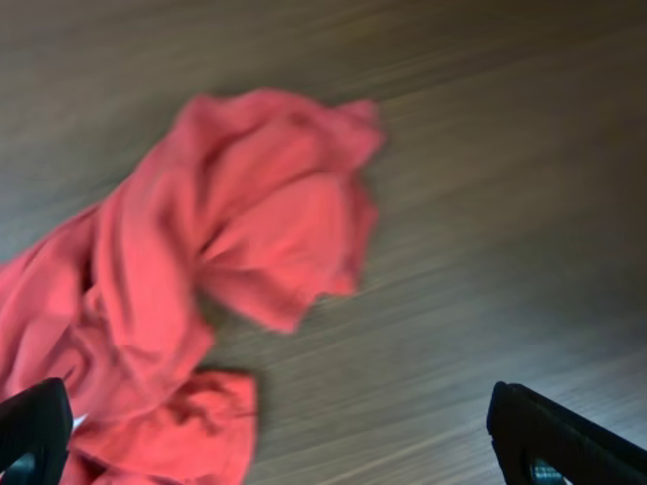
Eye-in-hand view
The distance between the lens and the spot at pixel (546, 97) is 38 cm.
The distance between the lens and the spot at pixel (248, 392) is 31 cm.
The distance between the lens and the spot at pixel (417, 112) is 36 cm.
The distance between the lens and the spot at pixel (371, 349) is 34 cm.
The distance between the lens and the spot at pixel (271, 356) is 33 cm.
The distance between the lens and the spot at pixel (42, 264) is 27 cm.
